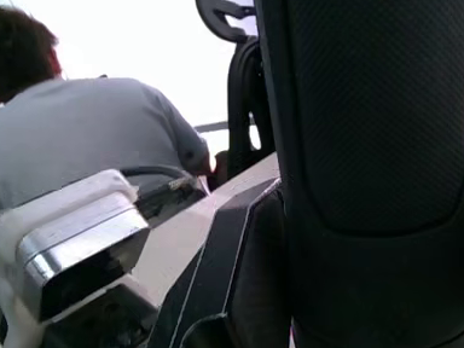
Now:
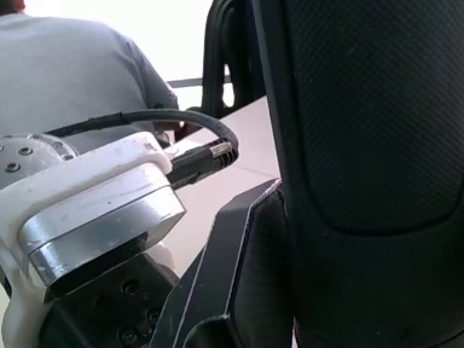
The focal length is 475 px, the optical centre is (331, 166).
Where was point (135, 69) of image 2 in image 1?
[165, 121]
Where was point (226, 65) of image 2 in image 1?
[250, 112]
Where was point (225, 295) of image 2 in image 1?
on the gripper
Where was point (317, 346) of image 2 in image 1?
on the gripper
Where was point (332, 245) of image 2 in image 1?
on the gripper
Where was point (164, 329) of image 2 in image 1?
on the gripper
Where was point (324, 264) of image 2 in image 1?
on the gripper
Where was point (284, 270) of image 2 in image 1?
on the gripper
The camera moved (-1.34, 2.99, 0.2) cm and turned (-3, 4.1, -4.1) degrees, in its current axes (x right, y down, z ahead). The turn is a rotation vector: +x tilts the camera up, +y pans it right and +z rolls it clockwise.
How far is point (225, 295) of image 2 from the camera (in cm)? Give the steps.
In image 1: it moves with the camera, so can't triangulate
Depth by eye ~ 6.2 cm
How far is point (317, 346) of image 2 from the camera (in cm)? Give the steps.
In image 1: it moves with the camera, so can't triangulate
Depth by eye ~ 8.8 cm
